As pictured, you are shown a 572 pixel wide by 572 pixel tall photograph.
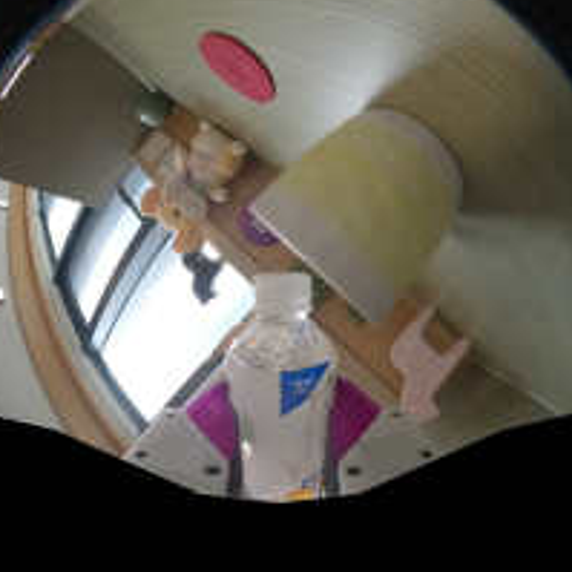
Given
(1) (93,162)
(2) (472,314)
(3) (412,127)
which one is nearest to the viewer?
(3) (412,127)

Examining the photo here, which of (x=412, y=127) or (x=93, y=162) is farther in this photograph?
(x=93, y=162)

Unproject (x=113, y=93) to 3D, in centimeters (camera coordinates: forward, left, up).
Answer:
(35.9, 43.3, 48.0)

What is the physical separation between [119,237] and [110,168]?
0.958 metres

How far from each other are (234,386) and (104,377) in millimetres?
1913

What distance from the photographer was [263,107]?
0.201m

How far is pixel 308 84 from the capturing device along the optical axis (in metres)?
0.118

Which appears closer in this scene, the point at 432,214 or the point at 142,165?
the point at 432,214

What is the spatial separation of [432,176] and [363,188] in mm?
36

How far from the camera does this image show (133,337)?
1.353 metres

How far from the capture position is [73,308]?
147.4cm

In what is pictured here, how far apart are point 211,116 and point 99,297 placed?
5.177 ft

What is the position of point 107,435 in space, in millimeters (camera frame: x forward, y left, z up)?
(1010, 1076, -938)

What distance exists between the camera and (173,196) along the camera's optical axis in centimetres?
43.6

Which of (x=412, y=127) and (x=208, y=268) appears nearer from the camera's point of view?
(x=412, y=127)

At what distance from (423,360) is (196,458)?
0.360 metres

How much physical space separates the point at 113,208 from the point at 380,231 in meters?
1.832

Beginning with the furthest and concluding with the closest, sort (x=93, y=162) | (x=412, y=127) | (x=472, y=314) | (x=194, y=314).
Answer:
(x=194, y=314) > (x=93, y=162) > (x=472, y=314) > (x=412, y=127)

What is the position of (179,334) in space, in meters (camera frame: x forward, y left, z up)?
(1.247, 0.566, -0.266)

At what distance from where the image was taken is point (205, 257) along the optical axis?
60.9cm

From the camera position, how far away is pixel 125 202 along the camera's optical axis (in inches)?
49.26

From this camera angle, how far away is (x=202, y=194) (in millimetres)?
462

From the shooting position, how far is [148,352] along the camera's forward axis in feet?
4.299
